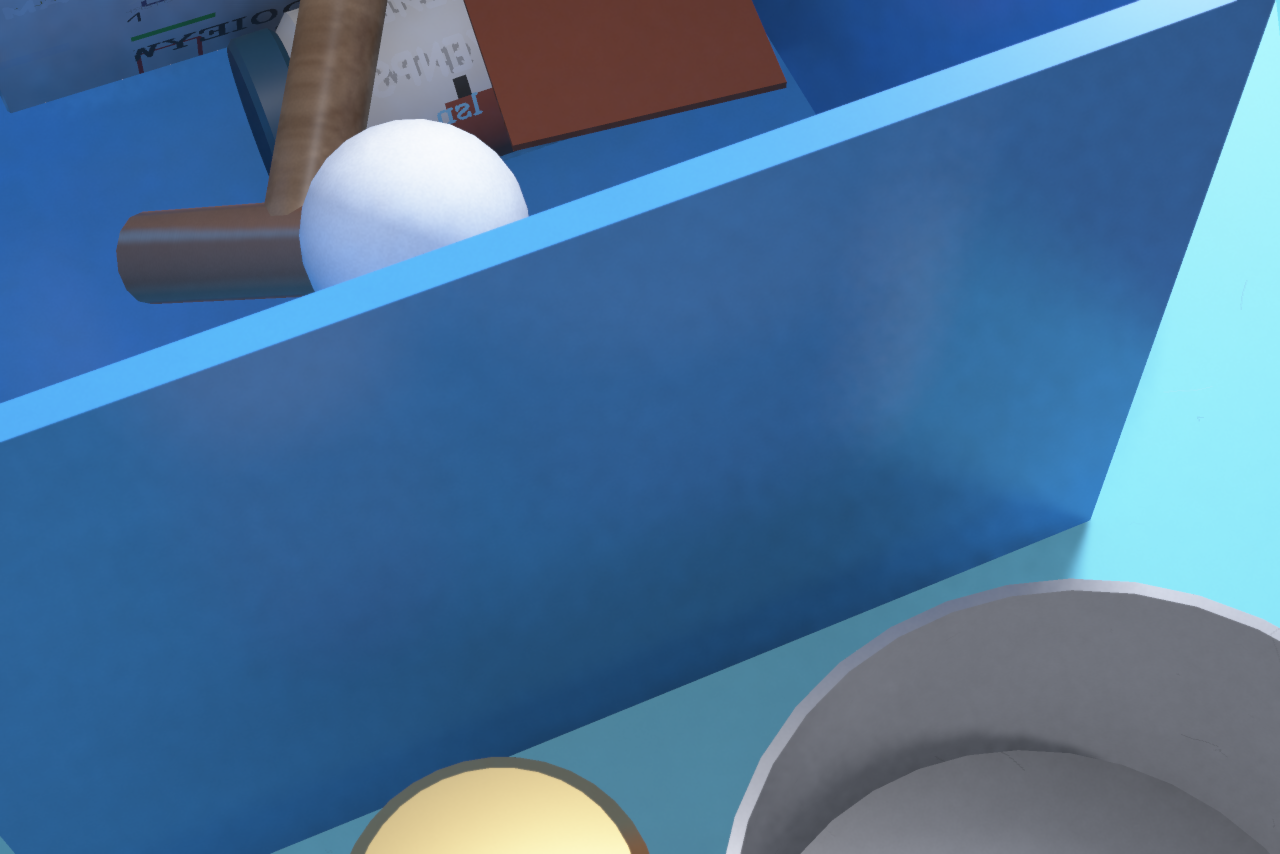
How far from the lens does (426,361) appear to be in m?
0.382

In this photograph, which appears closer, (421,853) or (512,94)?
(421,853)

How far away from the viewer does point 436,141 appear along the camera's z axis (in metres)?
0.486

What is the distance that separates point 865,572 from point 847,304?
13.8 cm

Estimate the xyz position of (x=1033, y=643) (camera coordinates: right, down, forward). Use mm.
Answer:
(95, 52, 491)

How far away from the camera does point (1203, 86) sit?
41.7 centimetres

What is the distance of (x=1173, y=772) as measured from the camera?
0.534m

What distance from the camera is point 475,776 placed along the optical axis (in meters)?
0.420

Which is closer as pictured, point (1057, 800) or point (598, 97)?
point (1057, 800)

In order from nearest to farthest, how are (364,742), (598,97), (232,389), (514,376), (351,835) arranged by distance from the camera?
(232,389) < (514,376) < (364,742) < (351,835) < (598,97)

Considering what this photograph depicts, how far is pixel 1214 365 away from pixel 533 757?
23.7cm

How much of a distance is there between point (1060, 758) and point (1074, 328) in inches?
5.06

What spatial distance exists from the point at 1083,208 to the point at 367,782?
235 mm

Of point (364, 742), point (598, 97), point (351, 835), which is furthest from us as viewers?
point (598, 97)

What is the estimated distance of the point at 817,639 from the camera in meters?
0.568

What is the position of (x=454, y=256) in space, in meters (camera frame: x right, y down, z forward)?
(-0.034, -0.031, 0.368)

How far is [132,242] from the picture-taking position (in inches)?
22.80

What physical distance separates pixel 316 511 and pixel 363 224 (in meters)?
0.094

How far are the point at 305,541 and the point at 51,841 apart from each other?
4.75 inches

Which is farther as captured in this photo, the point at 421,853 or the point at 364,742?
the point at 364,742

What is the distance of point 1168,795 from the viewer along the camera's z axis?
1.766ft

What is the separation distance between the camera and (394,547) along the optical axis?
43.4 centimetres

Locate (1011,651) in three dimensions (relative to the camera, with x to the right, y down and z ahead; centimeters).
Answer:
(9.0, 5.4, 49.4)
